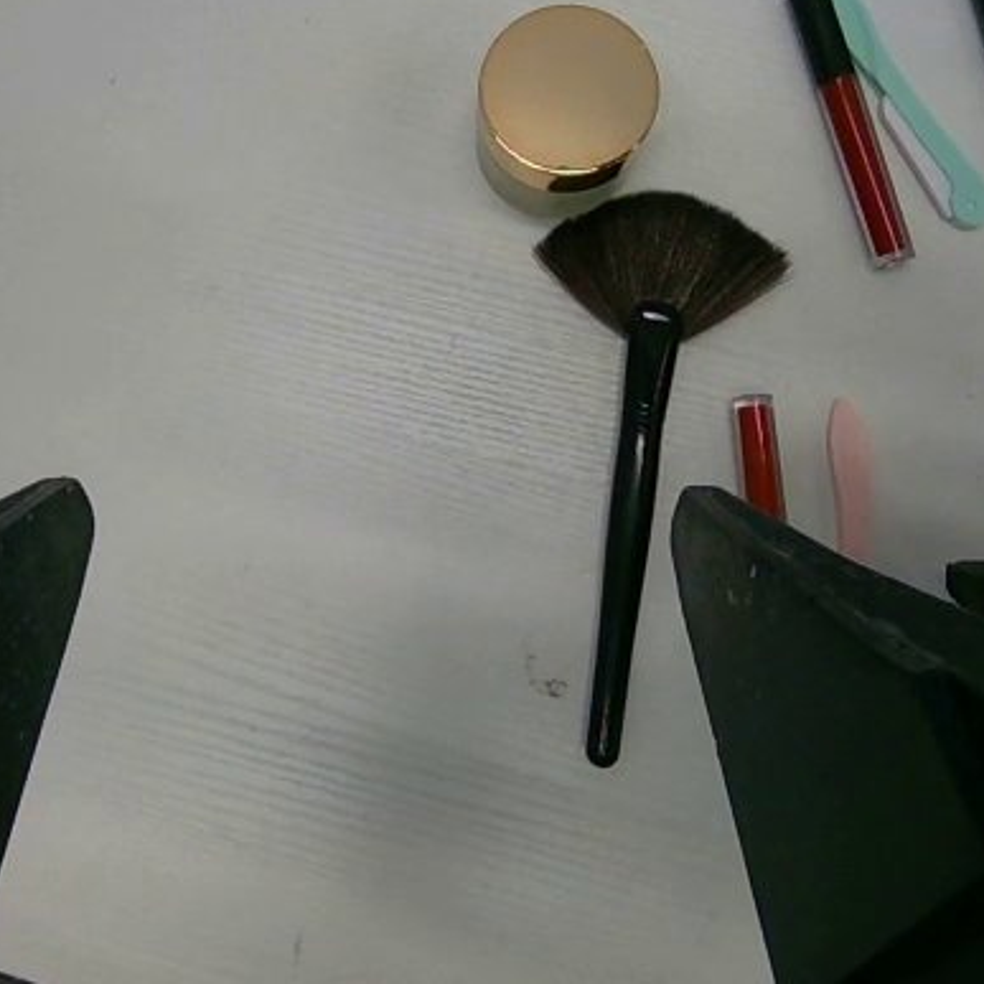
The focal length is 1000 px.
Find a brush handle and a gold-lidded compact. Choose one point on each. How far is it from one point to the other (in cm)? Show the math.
Brush handle: at (657, 329), depth ~ 32.4 cm
Gold-lidded compact: at (565, 80), depth ~ 30.0 cm
Gap in the image plane ~ 8.1 cm
Depth gap = 32.4 - 30.0 = 2.4 cm
Distance = sqrt(gap in the image plane**2 + depth gap**2) = sqrt(8.1**2 + 2.4**2) = 8.4 cm
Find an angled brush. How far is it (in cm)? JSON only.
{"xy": [662, 265], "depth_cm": 32.8}
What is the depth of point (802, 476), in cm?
32.6
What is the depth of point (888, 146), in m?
0.34
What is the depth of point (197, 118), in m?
0.35
